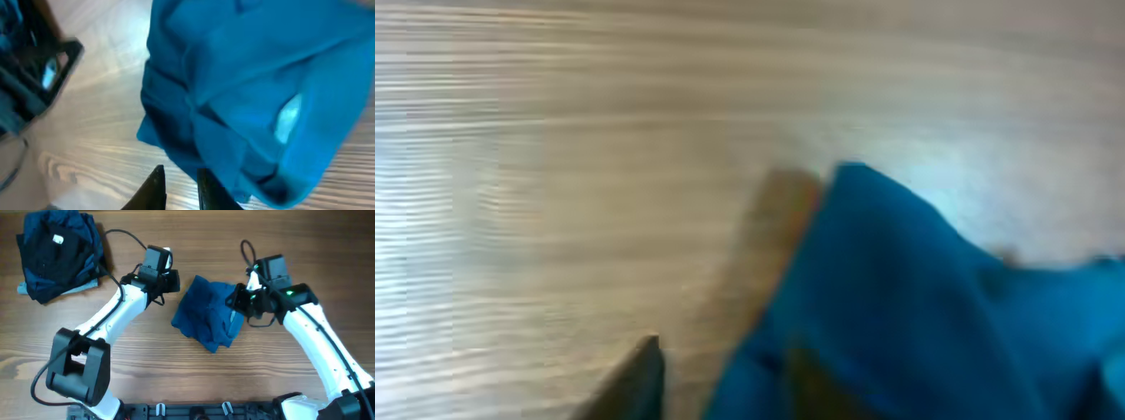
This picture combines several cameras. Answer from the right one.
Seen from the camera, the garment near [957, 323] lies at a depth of 8.3 inches.
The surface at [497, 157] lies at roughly 6.8 inches from the camera.
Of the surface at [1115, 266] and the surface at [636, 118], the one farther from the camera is the surface at [1115, 266].
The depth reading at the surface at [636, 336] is 7.3 inches.
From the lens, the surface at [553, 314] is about 6.9 inches away.
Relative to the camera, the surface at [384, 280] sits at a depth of 6.2 inches.
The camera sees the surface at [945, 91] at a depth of 9.8 inches.
